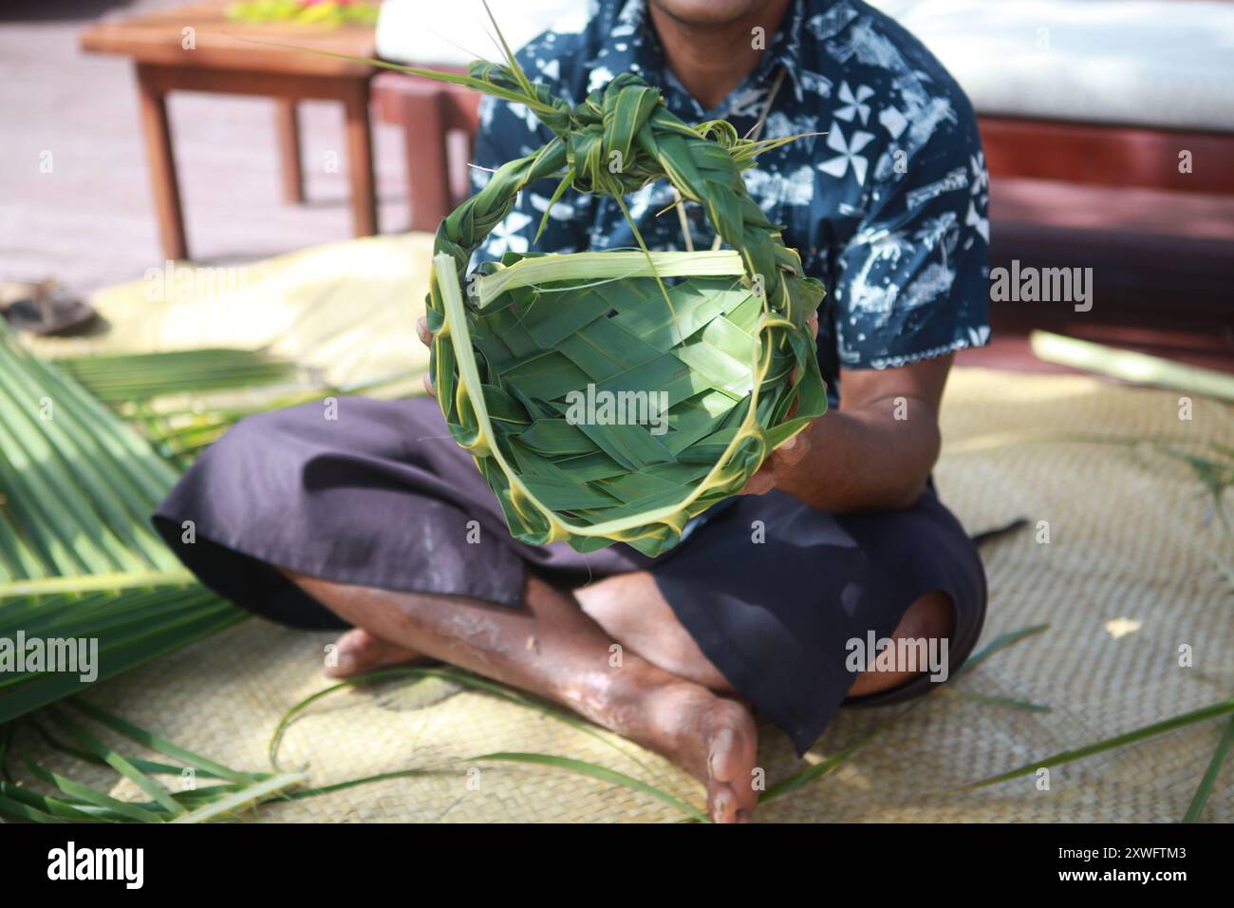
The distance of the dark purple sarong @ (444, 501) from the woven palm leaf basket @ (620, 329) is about 0.31 metres.
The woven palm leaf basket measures 0.30 metres across.
